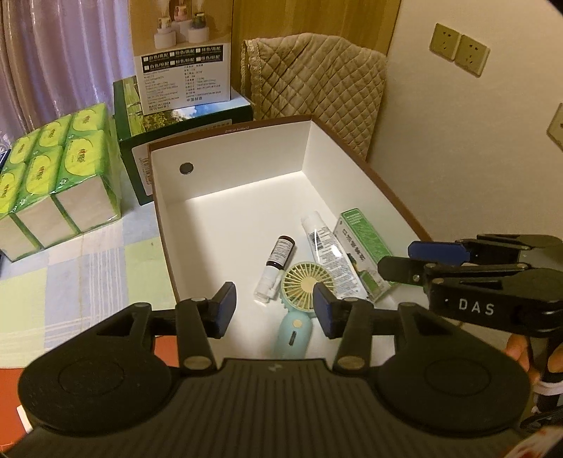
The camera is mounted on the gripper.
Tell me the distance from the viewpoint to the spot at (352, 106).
Approx. 65 centimeters
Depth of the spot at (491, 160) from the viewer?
Approx. 48 centimeters
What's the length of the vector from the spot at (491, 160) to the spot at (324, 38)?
Approx. 51 centimeters
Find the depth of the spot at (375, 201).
Approx. 30 centimeters
